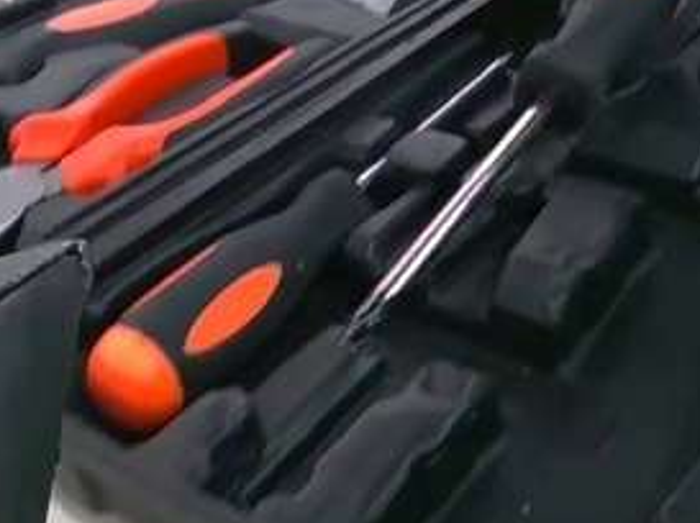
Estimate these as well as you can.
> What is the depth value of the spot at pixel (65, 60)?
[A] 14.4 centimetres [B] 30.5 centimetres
[B]
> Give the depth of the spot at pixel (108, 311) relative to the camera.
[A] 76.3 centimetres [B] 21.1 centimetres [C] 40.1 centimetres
[B]
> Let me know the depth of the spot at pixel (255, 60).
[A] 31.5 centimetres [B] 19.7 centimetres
[A]
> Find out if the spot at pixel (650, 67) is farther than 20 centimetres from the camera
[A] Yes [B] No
[A]
